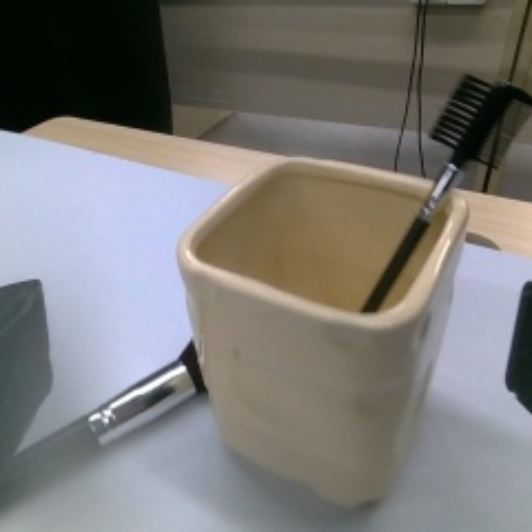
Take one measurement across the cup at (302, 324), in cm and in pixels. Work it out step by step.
Physical span ≈ 12.8 cm
Edge pixels: (266, 469), (342, 164)
Span in the image = √((342 - 266)² + (469 - 164)²) = 314 px
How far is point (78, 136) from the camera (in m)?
0.591
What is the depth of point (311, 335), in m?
0.135
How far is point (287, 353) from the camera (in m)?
0.145
